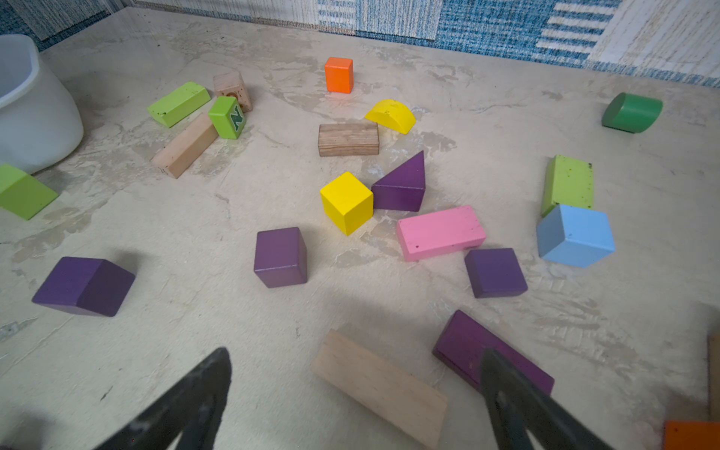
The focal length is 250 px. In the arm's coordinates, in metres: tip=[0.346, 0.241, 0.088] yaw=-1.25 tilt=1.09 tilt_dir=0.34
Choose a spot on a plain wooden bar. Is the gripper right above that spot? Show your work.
Plain wooden bar: at (380, 385)
Going straight down, the gripper lands at: (360, 385)
Offset right in the image ≈ 0.011 m
Offset up in the image ≈ 0.001 m
Image right, in the arm's axes = (cos(yaw), sin(yaw)) = (cos(-1.25), sin(-1.25)) = (0.315, -0.949)
Image up, in the arm's axes = (-sin(yaw), cos(yaw)) = (0.949, 0.315)
Move = offset right · image right + offset up · image up = 0.011 · (0.315, -0.949) + 0.001 · (0.949, 0.315) = (0.004, -0.010) m
New position = tip + move = (0.346, 0.241) + (0.004, -0.010) = (0.350, 0.231) m
Length of the move = √(0.004² + (-0.010)²) = 0.011 m
Lined up (within 0.02 m)? 0.011 < 0.02, so yes
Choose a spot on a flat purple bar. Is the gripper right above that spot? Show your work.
Flat purple bar: at (467, 342)
Going straight down, the gripper lands at: (360, 385)
Offset right in the image ≈ 0.064 m
Offset up in the image ≈ 0.021 m
Image right, in the arm's axes = (cos(yaw), sin(yaw)) = (cos(-1.25), sin(-1.25)) = (0.315, -0.949)
Image up, in the arm's axes = (-sin(yaw), cos(yaw)) = (0.949, 0.315)
Move = offset right · image right + offset up · image up = 0.064 · (0.315, -0.949) + 0.021 · (0.949, 0.315) = (0.040, -0.054) m
New position = tip + move = (0.346, 0.241) + (0.040, -0.054) = (0.386, 0.187) m
Length of the move = √(0.040² + (-0.054)²) = 0.067 m
Lined up (within 0.02 m)? 0.067 ≥ 0.02, so no
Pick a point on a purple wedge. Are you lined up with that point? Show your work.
Purple wedge: at (401, 186)
Going straight down, the gripper lands at: (360, 385)
Offset right in the image ≈ 0.032 m
Offset up in the image ≈ 0.122 m
Image right, in the arm's axes = (cos(yaw), sin(yaw)) = (cos(-1.25), sin(-1.25)) = (0.315, -0.949)
Image up, in the arm's axes = (-sin(yaw), cos(yaw)) = (0.949, 0.315)
Move = offset right · image right + offset up · image up = 0.032 · (0.315, -0.949) + 0.122 · (0.949, 0.315) = (0.126, 0.008) m
New position = tip + move = (0.346, 0.241) + (0.126, 0.008) = (0.472, 0.249) m
Length of the move = √(0.126² + 0.008²) = 0.126 m
Lined up (within 0.02 m)? 0.126 ≥ 0.02, so no
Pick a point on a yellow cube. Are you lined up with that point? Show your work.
Yellow cube: at (345, 202)
Going straight down, the gripper lands at: (360, 385)
Offset right in the image ≈ -0.010 m
Offset up in the image ≈ 0.109 m
Image right, in the arm's axes = (cos(yaw), sin(yaw)) = (cos(-1.25), sin(-1.25)) = (0.315, -0.949)
Image up, in the arm's axes = (-sin(yaw), cos(yaw)) = (0.949, 0.315)
Move = offset right · image right + offset up · image up = -0.010 · (0.315, -0.949) + 0.109 · (0.949, 0.315) = (0.100, 0.044) m
New position = tip + move = (0.346, 0.241) + (0.100, 0.044) = (0.446, 0.285) m
Length of the move = √(0.100² + 0.044²) = 0.109 m
Lined up (within 0.02 m)? 0.109 ≥ 0.02, so no
